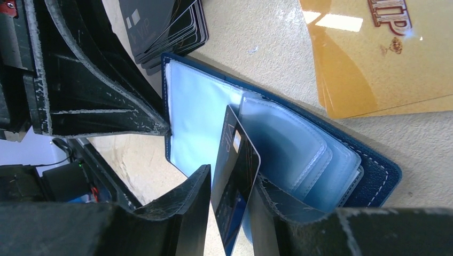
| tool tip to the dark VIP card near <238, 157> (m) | 0.021 |
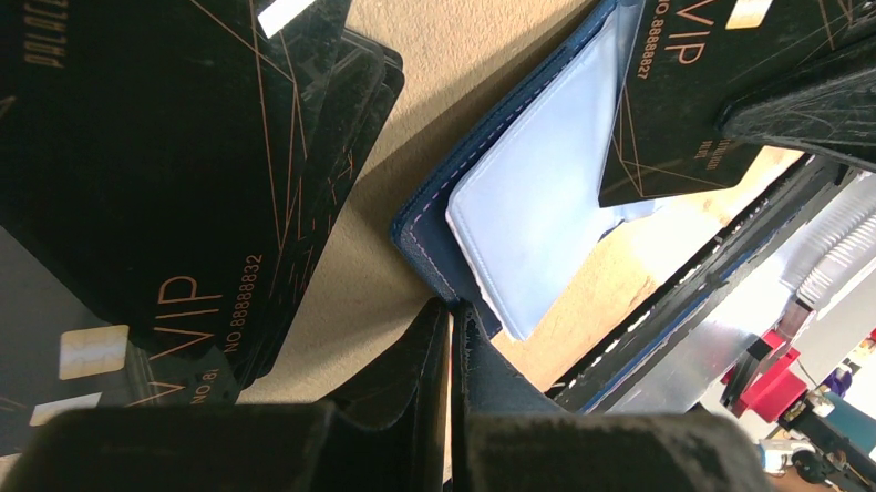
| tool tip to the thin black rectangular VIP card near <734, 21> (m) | 0.109 |
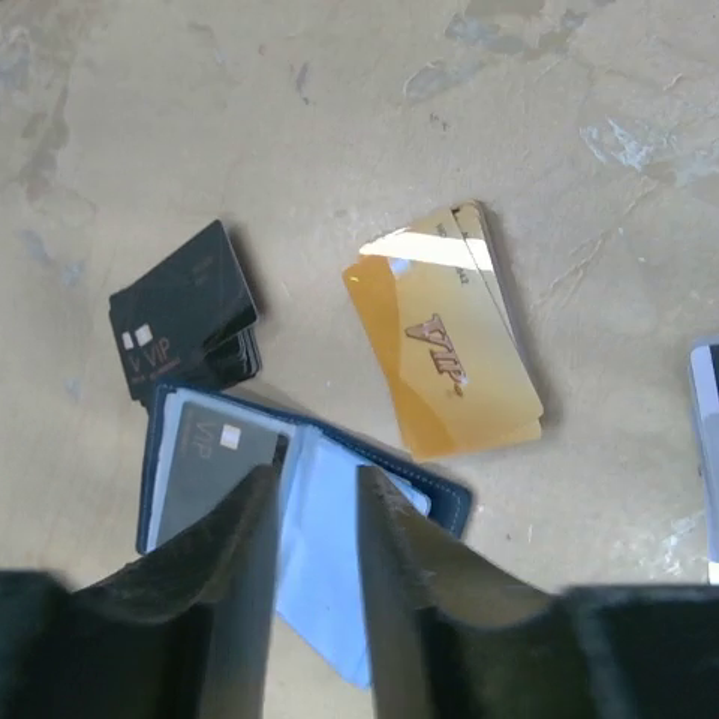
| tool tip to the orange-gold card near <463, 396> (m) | 0.115 |
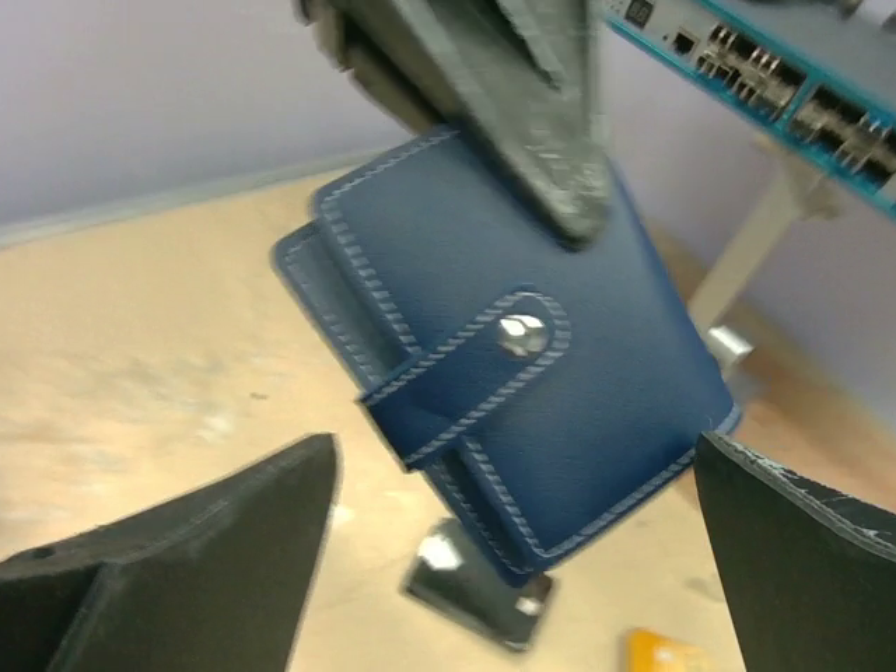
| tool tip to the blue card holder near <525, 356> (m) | 0.027 |
